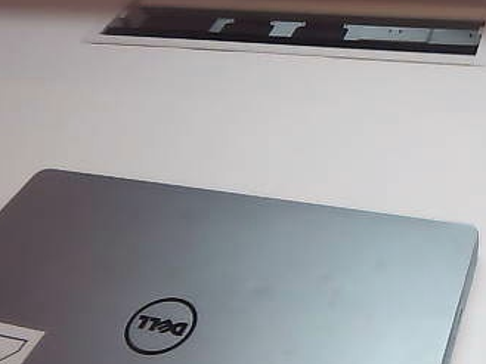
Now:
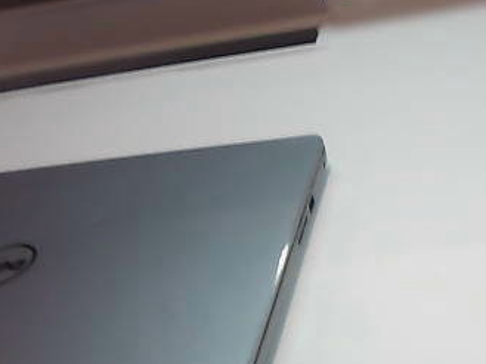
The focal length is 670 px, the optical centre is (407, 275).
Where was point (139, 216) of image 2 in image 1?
[295, 293]
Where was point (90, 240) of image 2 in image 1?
[248, 313]
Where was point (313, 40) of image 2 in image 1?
[474, 50]
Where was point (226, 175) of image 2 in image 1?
[381, 258]
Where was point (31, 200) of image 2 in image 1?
[191, 235]
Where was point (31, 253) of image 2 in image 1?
[192, 316]
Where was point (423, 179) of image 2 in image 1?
out of view
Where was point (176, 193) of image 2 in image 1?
[331, 269]
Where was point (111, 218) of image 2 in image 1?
[268, 287]
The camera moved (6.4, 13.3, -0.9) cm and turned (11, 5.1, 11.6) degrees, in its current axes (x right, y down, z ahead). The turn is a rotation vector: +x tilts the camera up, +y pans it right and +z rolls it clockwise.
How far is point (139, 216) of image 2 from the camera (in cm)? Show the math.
Same point in image 1: (295, 293)
Lens distortion: small
Without the rotation = (295, 293) rotated by (-11, -5.1, -11.6) degrees = (248, 455)
Disparity in y = 455 - 216 = 239 px
Pixels from centre = 455 - 275 = 180 px
Depth = (focal length * move down - pixels from centre * move ahead) / disparity = (670 * 13.3 - 180 * (-0.9)) / 239 = (8911 - (-162)) / 239 = 9073 / 239 = 38.0 cm
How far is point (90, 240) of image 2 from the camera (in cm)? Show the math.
Same point in image 1: (248, 313)
Lens distortion: small
Without the rotation = (248, 313) rotated by (-11, -5.1, -11.6) degrees = (202, 487)
Disparity in y = 487 - 240 = 247 px
Pixels from centre = 487 - 275 = 212 px
Depth = (focal length * move down - pixels from centre * move ahead) / disparity = (670 * 13.3 - 212 * (-0.9)) / 247 = (8911 - (-190.8)) / 247 = 9101.8 / 247 = 36.8 cm
